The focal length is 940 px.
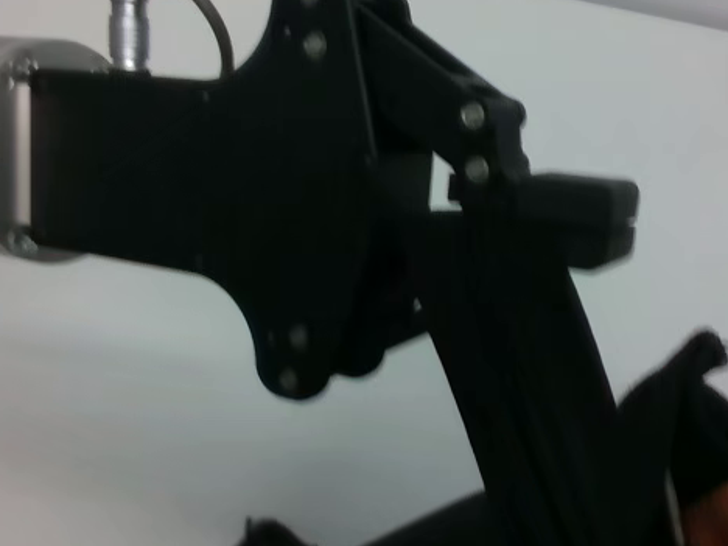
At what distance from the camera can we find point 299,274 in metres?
0.18

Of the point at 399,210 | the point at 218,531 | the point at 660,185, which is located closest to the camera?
the point at 399,210

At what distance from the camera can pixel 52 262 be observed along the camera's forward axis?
22.9cm

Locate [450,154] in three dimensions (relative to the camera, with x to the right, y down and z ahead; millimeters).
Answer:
(16, -21, 169)

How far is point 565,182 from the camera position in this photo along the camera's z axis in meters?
0.16

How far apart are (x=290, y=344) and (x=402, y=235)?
0.03 m

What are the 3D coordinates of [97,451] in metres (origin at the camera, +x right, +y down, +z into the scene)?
(-0.104, 0.070, 0.376)

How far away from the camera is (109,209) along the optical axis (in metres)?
0.21

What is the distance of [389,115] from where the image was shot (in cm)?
17.5

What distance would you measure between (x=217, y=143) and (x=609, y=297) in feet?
1.06

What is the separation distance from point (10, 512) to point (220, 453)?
7.8 centimetres

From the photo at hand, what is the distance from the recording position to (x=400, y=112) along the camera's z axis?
0.17 m

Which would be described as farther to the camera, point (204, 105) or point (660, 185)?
point (660, 185)

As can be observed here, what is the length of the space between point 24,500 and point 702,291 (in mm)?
339

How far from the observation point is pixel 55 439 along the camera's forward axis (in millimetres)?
376

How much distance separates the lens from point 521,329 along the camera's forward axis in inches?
6.48

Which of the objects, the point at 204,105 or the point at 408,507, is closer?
the point at 204,105

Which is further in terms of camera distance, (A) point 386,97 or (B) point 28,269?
(B) point 28,269

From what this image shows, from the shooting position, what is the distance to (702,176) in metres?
0.55

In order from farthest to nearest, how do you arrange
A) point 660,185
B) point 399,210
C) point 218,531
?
1. point 660,185
2. point 218,531
3. point 399,210

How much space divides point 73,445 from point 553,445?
0.848 feet

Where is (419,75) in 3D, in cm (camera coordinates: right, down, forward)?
(1.0, -3.6, 17.1)
